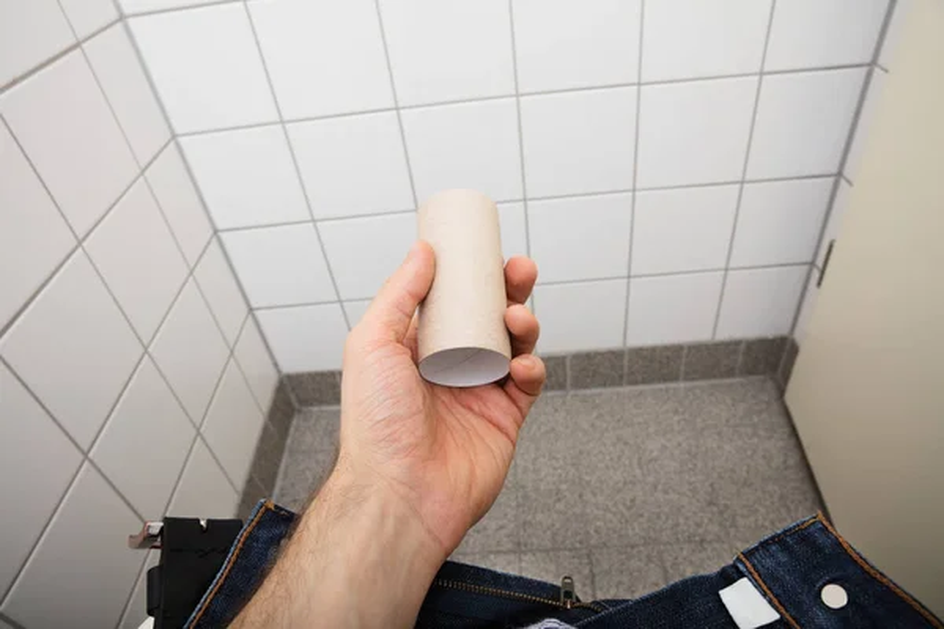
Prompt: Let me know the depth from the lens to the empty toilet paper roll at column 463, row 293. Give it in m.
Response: 0.326 m

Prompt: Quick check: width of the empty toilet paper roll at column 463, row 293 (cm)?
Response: 3.9 cm

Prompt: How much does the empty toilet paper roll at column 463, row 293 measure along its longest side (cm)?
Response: 9.8 cm

